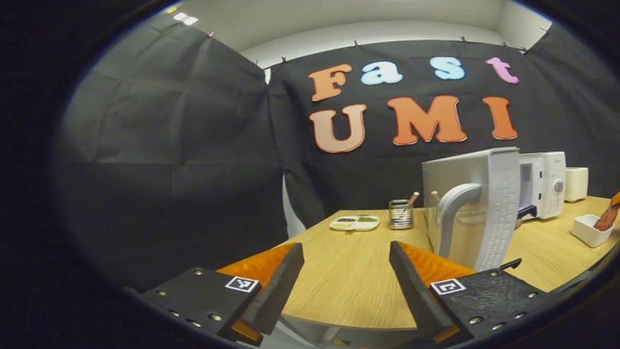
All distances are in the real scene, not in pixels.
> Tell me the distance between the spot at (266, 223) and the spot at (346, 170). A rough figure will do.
about 585 millimeters
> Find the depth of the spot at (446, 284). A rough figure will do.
about 62 millimeters
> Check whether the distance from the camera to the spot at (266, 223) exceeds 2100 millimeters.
no
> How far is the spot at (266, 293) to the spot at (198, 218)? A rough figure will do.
about 836 millimeters
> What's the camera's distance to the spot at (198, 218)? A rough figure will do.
about 749 millimeters
